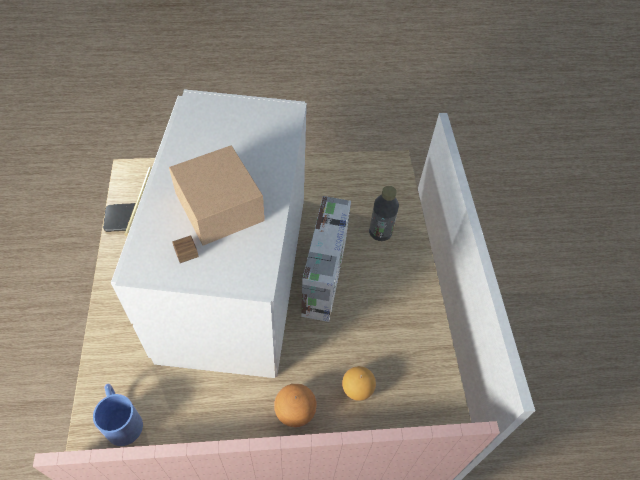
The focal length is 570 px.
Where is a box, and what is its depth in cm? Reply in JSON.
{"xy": [325, 259], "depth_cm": 109.4}
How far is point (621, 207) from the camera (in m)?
2.385
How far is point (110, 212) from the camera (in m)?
1.318
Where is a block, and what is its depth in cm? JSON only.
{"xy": [185, 249], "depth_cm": 88.7}
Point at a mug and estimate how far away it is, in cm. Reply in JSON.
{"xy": [116, 417], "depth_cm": 105.8}
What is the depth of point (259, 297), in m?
0.872
